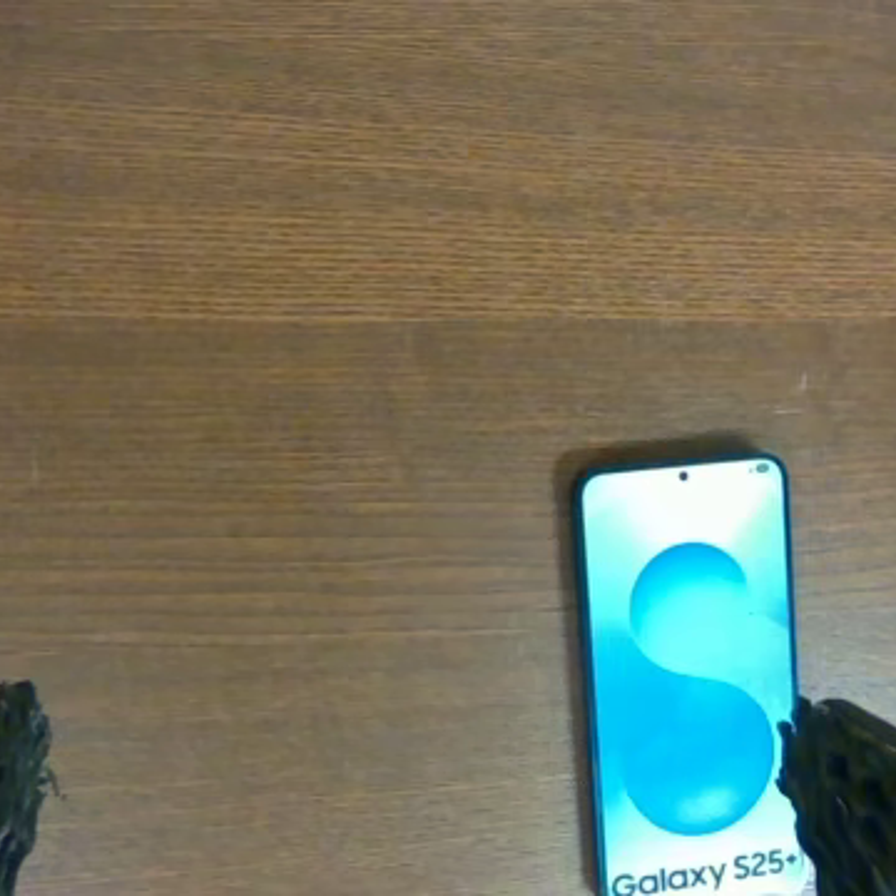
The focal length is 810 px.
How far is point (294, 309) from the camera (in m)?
0.262
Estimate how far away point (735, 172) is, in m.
0.283
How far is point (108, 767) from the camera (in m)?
0.259
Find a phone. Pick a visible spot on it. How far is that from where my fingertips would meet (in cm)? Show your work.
Where the fingertips would meet: pixel (421, 735), depth: about 9.5 cm
Phone: pixel (685, 576), depth: about 27.6 cm
Forward = object depth - fingertip depth = 27.6 - 9.5 = 18.1 cm
Right of the fingertips: about 8.8 cm
Down from the fingertips: about 1.0 cm
Total distance = sqrt(forward^2 + right^2 + down^2) = sqrt(18.1^2 + 8.8^2 + 1.0^2) = 20.2 cm
